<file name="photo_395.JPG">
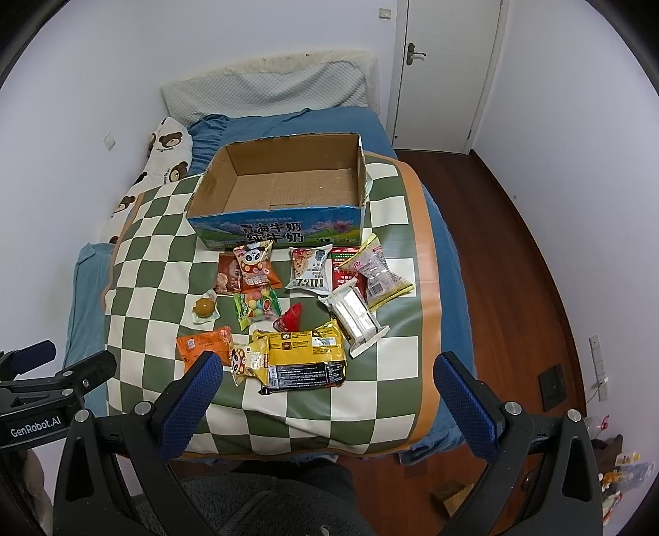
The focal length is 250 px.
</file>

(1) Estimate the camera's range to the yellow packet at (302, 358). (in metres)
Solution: Approx. 0.40 m.
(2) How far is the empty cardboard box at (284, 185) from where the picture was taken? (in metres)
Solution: Approx. 0.59 m.
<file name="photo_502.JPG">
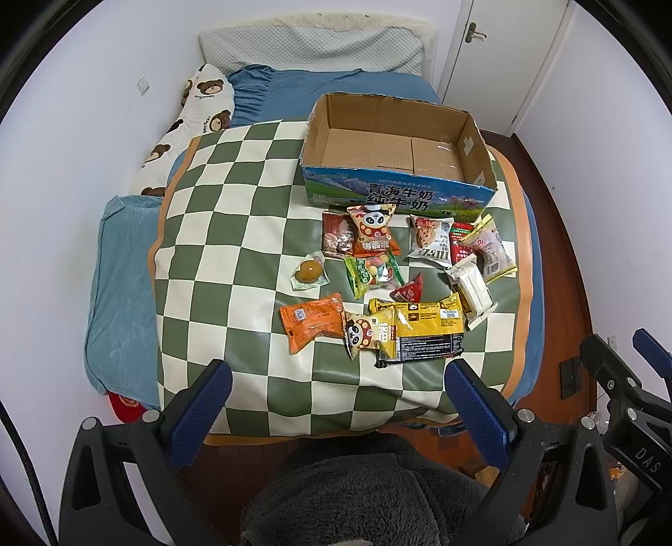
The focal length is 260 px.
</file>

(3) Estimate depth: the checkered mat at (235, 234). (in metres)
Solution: Approx. 0.43 m.
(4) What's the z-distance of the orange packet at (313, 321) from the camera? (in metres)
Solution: Approx. 0.39 m.
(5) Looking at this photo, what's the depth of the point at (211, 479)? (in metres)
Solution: Approx. 0.99 m.
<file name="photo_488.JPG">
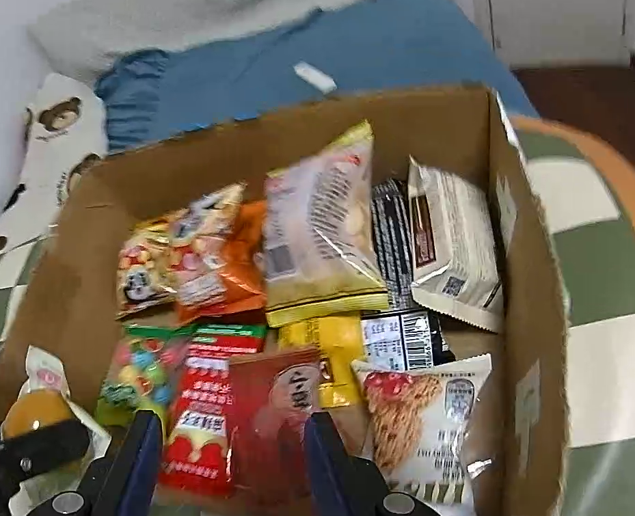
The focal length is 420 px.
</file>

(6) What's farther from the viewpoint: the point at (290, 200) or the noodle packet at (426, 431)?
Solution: The point at (290, 200).
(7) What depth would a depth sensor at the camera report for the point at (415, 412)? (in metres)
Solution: Approx. 0.21 m.
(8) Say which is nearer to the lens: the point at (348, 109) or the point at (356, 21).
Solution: The point at (348, 109).
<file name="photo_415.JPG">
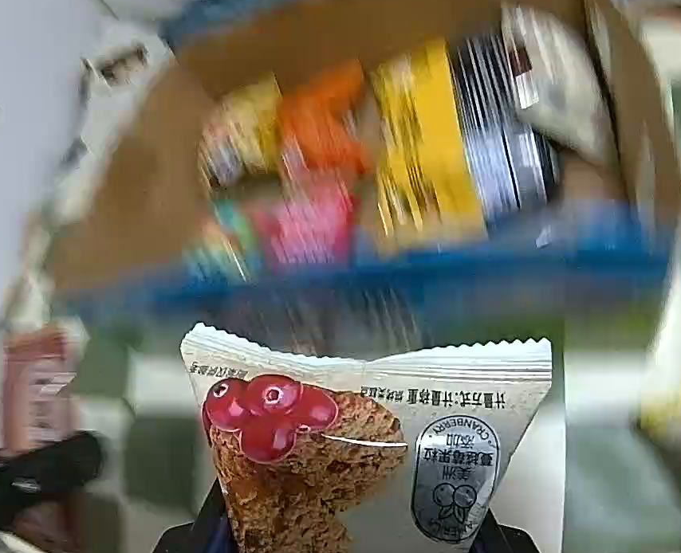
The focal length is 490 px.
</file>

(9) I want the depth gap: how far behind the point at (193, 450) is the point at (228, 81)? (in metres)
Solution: Approx. 0.11 m.
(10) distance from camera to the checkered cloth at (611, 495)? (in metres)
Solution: Approx. 0.19 m.
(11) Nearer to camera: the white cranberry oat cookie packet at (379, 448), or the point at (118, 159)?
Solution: The white cranberry oat cookie packet at (379, 448).
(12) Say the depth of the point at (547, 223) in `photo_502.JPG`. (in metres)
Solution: Approx. 1.50 m.
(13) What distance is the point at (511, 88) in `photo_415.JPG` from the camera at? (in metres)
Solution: Approx. 0.28 m.
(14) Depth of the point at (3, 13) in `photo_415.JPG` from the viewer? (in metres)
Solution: Approx. 1.10 m.
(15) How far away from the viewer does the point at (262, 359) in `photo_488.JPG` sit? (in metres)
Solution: Approx. 0.27 m.
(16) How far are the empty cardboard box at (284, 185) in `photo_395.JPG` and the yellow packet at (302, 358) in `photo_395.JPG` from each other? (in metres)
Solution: Approx. 0.42 m.
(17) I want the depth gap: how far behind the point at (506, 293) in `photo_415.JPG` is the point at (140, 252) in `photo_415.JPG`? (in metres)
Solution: Approx. 0.16 m.
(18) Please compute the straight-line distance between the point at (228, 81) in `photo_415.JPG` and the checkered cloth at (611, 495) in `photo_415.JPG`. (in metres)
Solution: Approx. 0.43 m.
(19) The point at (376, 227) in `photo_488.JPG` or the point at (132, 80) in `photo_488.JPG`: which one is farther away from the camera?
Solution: The point at (132, 80) in `photo_488.JPG`.
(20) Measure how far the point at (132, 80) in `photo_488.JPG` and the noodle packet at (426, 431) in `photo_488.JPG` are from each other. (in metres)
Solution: Approx. 1.61 m.
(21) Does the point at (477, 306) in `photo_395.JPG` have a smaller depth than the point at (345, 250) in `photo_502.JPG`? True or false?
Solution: False.
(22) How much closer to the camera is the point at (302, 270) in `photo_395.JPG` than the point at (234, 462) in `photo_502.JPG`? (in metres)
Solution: 0.59 m.
